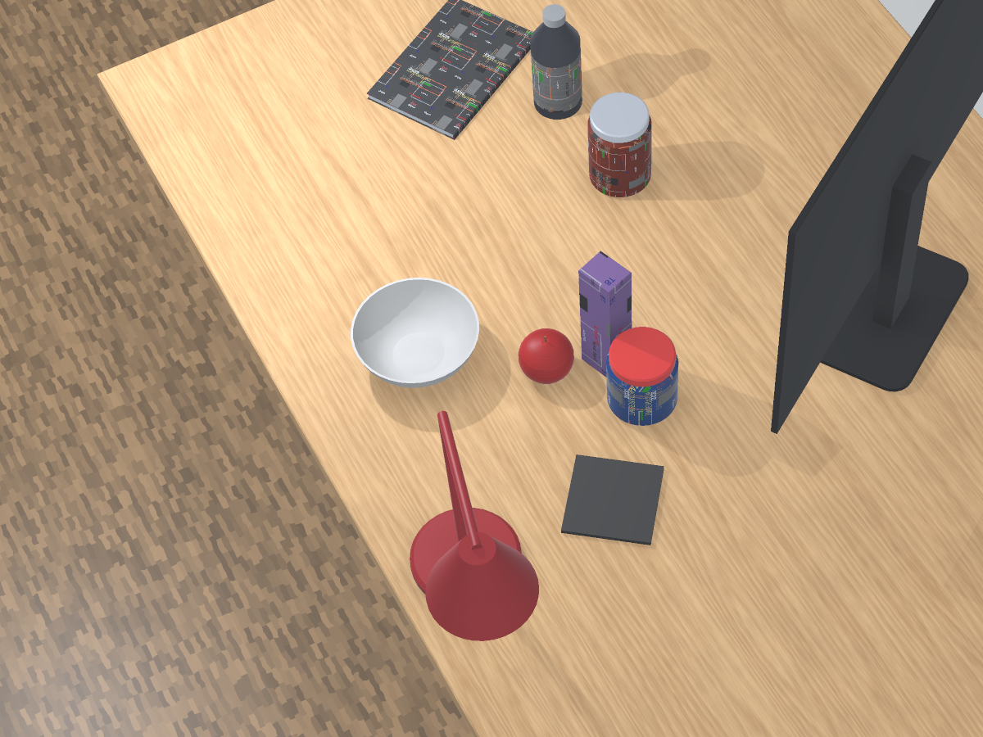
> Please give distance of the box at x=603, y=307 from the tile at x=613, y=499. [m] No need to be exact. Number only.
0.2
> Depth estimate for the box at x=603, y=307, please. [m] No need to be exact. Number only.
2.7
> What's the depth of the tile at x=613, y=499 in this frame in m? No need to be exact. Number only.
2.7
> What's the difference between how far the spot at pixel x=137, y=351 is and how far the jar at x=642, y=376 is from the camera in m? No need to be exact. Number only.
1.3
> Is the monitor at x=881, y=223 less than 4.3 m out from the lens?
Yes.
